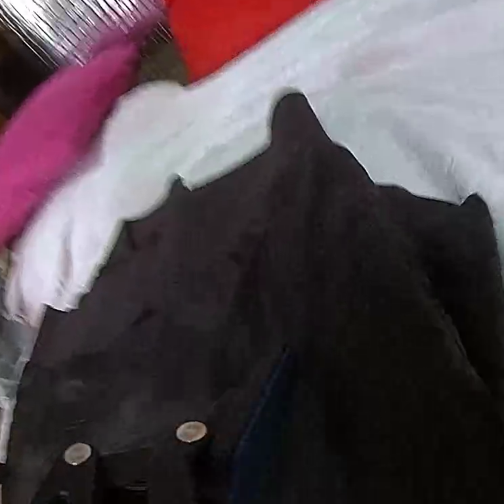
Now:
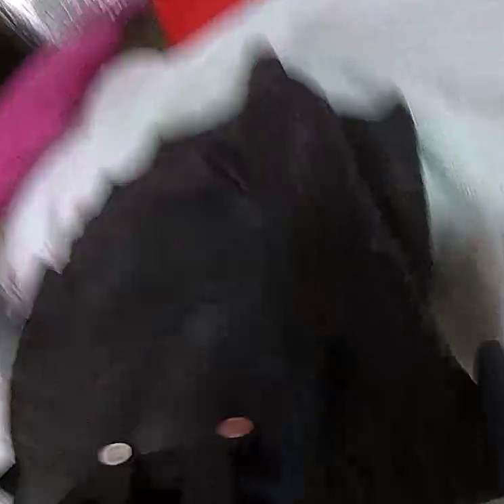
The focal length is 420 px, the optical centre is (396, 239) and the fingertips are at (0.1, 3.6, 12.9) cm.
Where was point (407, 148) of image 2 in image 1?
[478, 235]
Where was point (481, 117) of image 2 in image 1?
out of view
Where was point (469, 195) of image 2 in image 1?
out of view
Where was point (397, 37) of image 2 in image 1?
[455, 96]
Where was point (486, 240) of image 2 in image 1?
out of view
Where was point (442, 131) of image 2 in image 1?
out of view
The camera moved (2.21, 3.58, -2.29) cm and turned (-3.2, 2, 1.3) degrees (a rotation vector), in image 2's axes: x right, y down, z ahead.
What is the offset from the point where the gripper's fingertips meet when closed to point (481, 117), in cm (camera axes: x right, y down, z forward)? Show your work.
In image 1: out of view, so can't triangulate
Estimated depth ≈ 20.8 cm
Right of the camera ≈ 4.4 cm
Down from the camera ≈ -6.3 cm
Offset = (right, down, depth) - fingertips = (4.4, -6.3, 20.8) - (0.1, 3.6, 12.9) = (4.3, -9.9, 7.9) cm
Is that point where the fingertips would close? no
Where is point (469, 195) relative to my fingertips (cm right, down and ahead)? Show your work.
In image 1: out of view, so can't triangulate
Estimated depth ≈ 18.9 cm
Right of the camera = (x - centre x) × depth / focal length = (469 - 396) × 18.9 / 420 = 3.3 cm
Down from the camera = (y - centre y) × depth / focal length = (195 - 239) × 18.9 / 420 = -2.0 cm
Offset = (right, down, depth) - fingertips = (3.3, -2.0, 18.9) - (0.1, 3.6, 12.9) = (3.2, -5.6, 6.0) cm
Is that point where the fingertips would close? no
